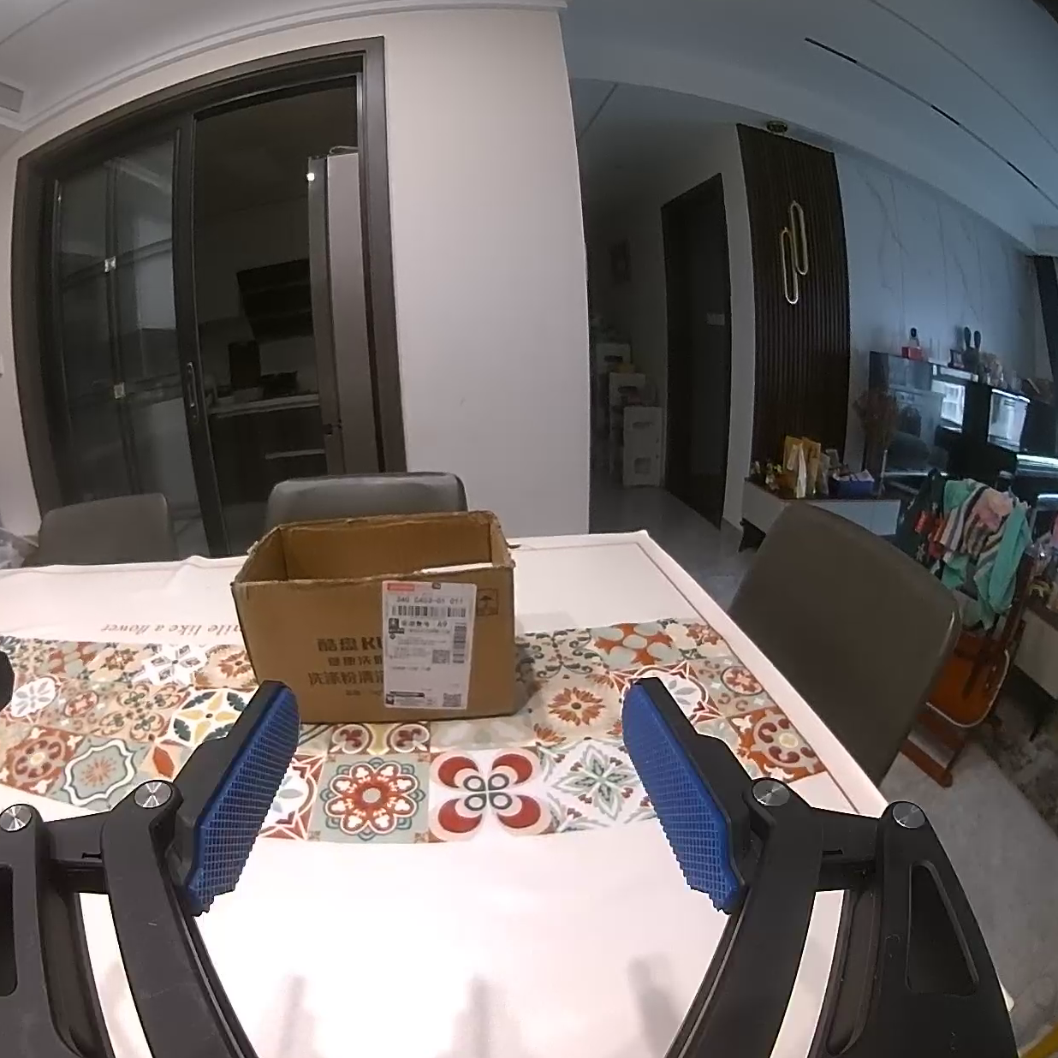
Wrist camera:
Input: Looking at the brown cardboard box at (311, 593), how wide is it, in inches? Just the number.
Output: 8.9
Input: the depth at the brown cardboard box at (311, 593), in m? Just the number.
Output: 0.402
